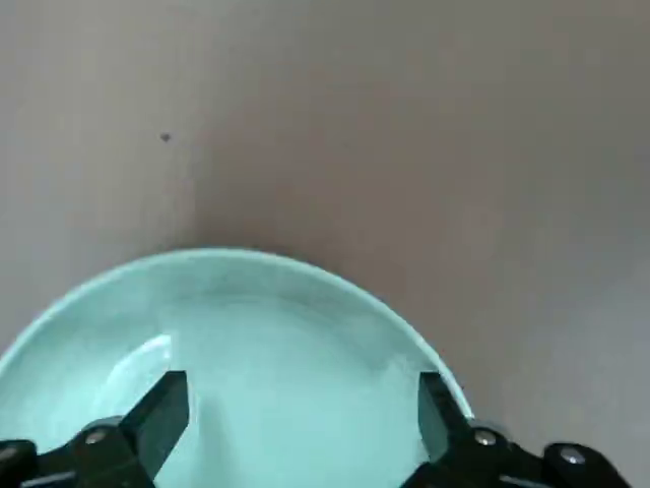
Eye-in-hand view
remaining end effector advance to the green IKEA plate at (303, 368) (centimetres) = 1
